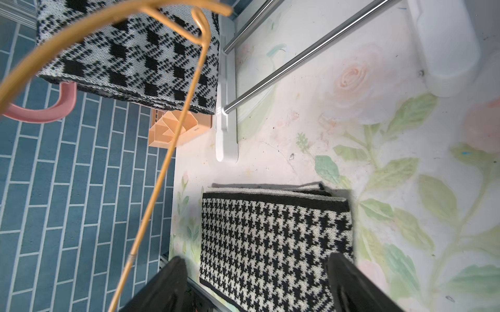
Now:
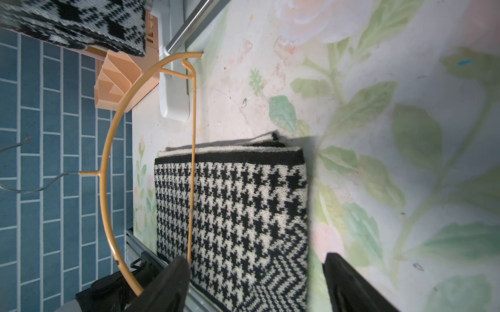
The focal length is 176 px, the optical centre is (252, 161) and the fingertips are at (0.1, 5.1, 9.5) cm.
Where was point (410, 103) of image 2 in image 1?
[430, 174]
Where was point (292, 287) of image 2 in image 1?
out of view
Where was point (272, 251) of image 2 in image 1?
[324, 281]
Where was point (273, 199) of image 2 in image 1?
[324, 238]
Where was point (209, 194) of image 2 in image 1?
[261, 228]
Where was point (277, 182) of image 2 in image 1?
[327, 224]
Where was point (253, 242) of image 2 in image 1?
[305, 273]
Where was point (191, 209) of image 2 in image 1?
[240, 240]
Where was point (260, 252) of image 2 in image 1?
[312, 281]
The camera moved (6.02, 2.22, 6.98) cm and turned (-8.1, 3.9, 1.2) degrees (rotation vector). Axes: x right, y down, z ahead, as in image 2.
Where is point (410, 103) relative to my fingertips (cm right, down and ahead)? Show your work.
Match in image 1: (430, 174)
Lens distortion: small, but non-square pixels can throw off triangulation
Estimated depth ≈ 13.0 cm
Right of the camera ≈ 11.7 cm
Down from the camera ≈ -4.1 cm
From the fingertips = (right, down, depth) - fingertips = (11.7, -4.1, 13.0) - (0.1, 5.1, 9.5) = (11.6, -9.2, 3.5) cm
Is that point where the fingertips would close? no
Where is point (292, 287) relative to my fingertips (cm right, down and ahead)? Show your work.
Match in image 1: out of view, so can't triangulate
Estimated depth ≈ 17.9 cm
Right of the camera ≈ 4.1 cm
Down from the camera ≈ 12.0 cm
From the fingertips = (right, down, depth) - fingertips = (4.1, 12.0, 17.9) - (0.1, 5.1, 9.5) = (4.0, 6.9, 8.4) cm
Is that point where the fingertips would close? no
